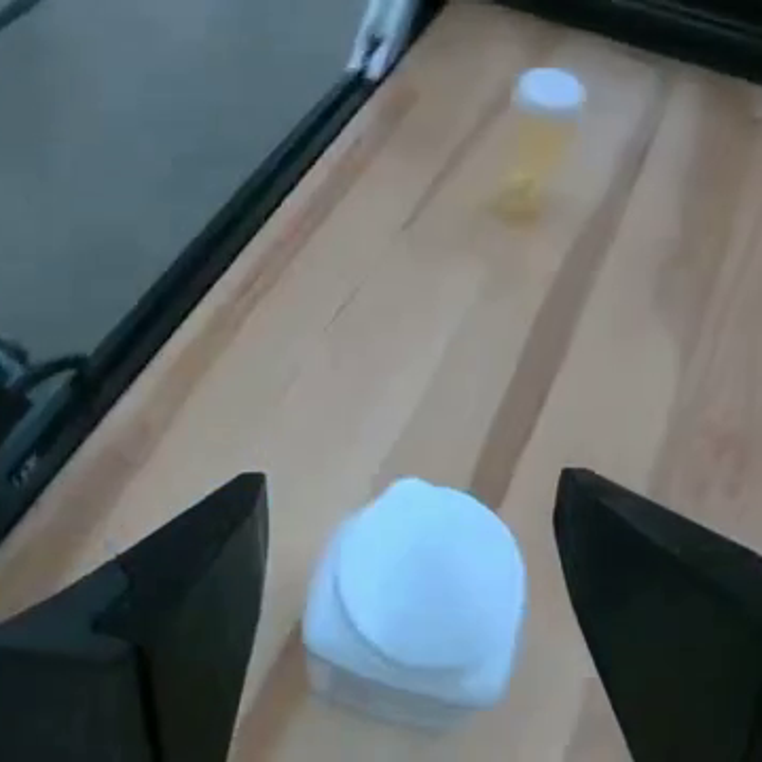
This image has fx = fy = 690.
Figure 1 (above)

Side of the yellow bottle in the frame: right.
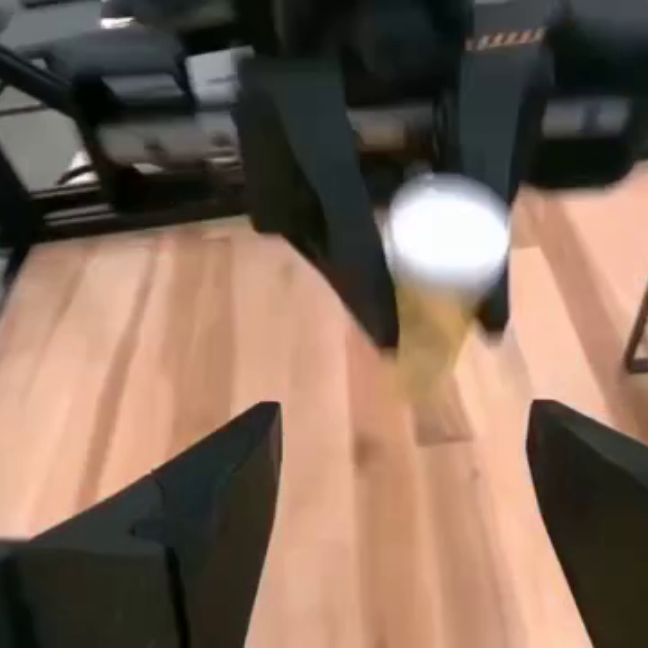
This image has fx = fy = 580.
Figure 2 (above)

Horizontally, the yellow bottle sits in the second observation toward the right.
